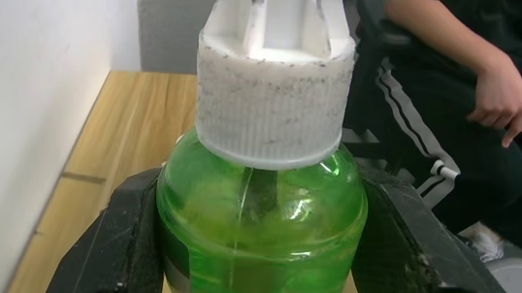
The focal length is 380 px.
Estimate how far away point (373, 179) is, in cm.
7.7
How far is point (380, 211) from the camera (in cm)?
7.2
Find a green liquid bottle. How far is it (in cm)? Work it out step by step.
Location: (262, 242)
Opposite edges: (163, 228), (354, 251)
Apparent size = sqrt((354 - 163)^2 + (251 - 228)^2) = 192 px
Actual size: about 3.6 cm
Distance = focal length * actual size / apparent size = 380 * 3.6 / 192 = 7.1 cm
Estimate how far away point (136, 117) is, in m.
0.47
